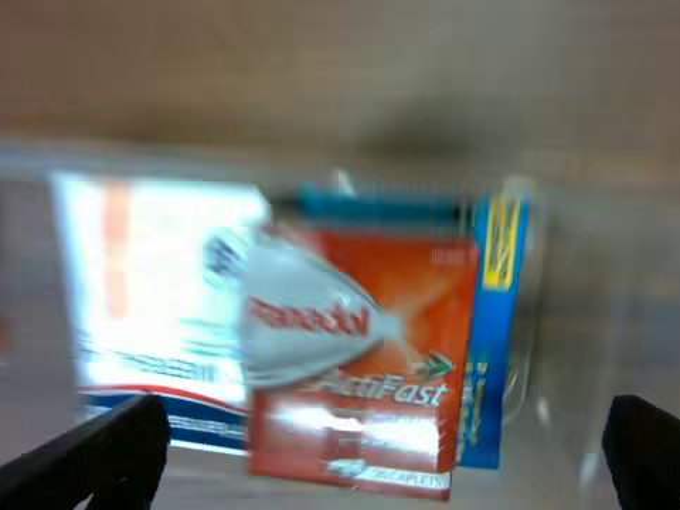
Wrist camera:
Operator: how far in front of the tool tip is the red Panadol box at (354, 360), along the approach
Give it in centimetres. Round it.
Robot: 4 cm ahead.
